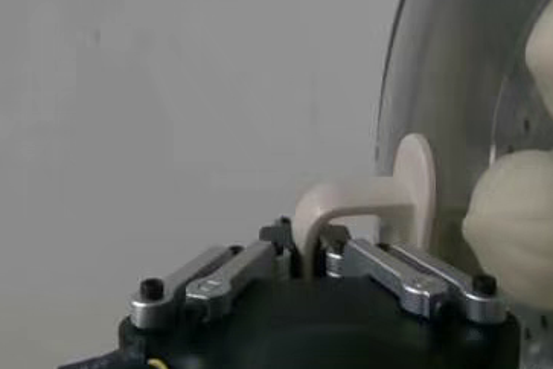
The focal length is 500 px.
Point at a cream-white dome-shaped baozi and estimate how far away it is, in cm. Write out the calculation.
Position in the image: (533, 234)
Edges: (533, 151), (533, 307)
Size in pixels = 307 - 151 = 156 px
Physical size ~ 7.6 cm
Depth = focal length * physical size / size in pixels = 500 * 7.6 / 156 = 24.4 cm
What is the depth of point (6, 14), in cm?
49.2
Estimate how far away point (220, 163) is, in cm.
50.9
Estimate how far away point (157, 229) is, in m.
0.51
